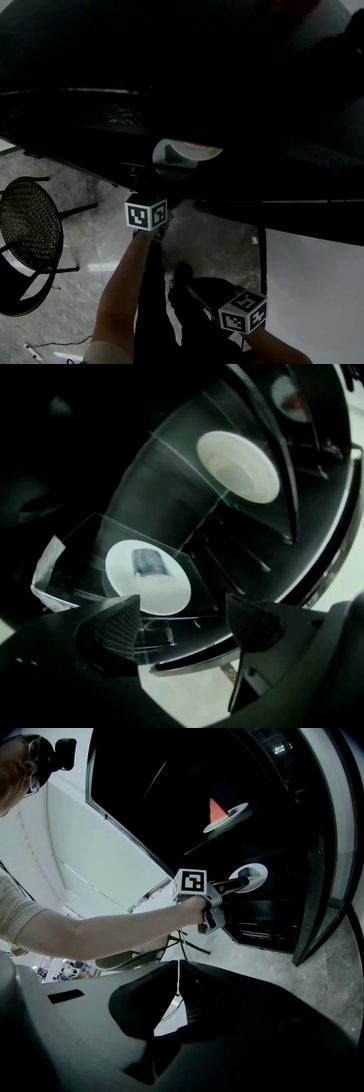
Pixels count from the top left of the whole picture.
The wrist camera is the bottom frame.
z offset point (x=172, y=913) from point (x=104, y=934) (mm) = 57
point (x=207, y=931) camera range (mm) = 247
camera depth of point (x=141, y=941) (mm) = 204
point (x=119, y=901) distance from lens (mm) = 1775
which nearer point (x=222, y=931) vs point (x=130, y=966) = point (x=130, y=966)
